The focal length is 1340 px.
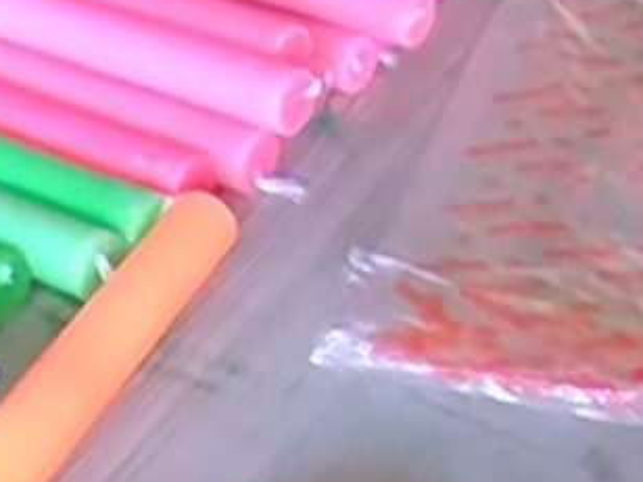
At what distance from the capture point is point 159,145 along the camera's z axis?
1.811ft

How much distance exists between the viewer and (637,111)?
1.931 feet

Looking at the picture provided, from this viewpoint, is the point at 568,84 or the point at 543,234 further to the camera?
the point at 568,84

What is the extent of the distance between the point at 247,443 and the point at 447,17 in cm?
29.0

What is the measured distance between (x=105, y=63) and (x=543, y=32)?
209 millimetres

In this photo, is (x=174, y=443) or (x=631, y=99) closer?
(x=174, y=443)

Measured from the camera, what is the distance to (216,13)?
579mm

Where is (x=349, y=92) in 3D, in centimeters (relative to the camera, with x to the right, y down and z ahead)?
(1.3, -6.8, 61.3)

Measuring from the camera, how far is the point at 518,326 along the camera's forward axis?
0.482m

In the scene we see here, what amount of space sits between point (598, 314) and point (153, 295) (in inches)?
6.42

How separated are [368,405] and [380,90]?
0.679 ft

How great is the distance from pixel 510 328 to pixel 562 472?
5.9 centimetres

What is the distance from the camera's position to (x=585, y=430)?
1.499 ft

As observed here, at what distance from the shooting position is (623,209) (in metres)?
0.534

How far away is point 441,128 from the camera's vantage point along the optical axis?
58.6 centimetres

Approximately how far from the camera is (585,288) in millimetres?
496

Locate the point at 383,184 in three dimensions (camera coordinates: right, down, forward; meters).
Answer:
(0.026, -0.024, 0.561)

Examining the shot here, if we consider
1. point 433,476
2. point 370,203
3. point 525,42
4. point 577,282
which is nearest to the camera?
point 433,476

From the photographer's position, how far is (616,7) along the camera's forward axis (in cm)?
64.7

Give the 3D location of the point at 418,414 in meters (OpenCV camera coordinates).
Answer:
(0.034, 0.061, 0.468)

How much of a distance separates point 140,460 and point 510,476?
0.413 feet

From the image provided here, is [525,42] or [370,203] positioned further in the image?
[525,42]

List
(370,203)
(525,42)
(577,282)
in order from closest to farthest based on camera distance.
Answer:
(577,282) → (370,203) → (525,42)
